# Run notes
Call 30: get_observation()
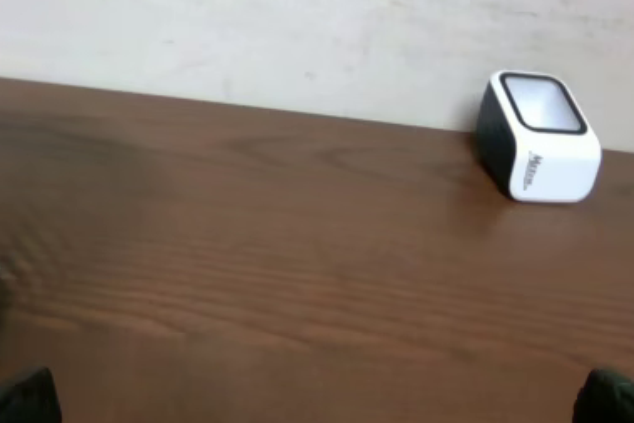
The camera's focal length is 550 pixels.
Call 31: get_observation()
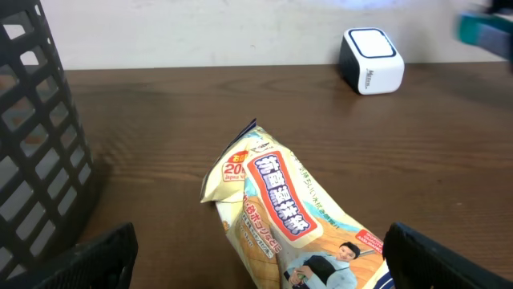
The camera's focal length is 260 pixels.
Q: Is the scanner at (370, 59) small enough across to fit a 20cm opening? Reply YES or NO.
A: YES
